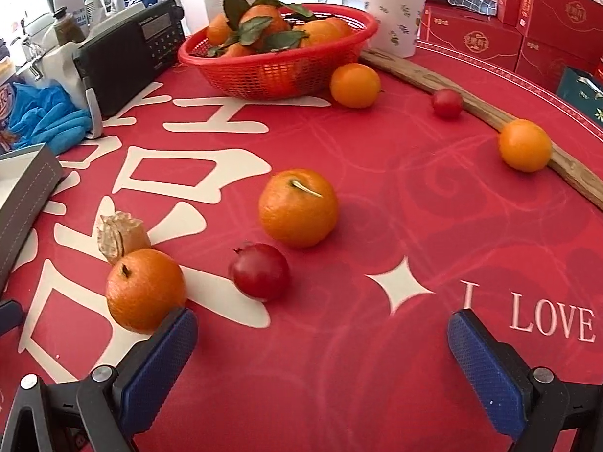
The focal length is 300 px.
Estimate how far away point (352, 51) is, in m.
0.20
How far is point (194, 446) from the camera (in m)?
0.09
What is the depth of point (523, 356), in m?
0.10
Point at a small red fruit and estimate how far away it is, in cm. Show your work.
Pixel: (259, 271)
Endpoints: (232, 261), (290, 282)
Size in the image = sqrt((290 - 232)**2 + (282 - 261)**2) = 62 px
Physical size ~ 2.4 cm
Distance from the camera = focal length * physical size / size in the image = 300 * 2.4 / 62 = 11.6 cm
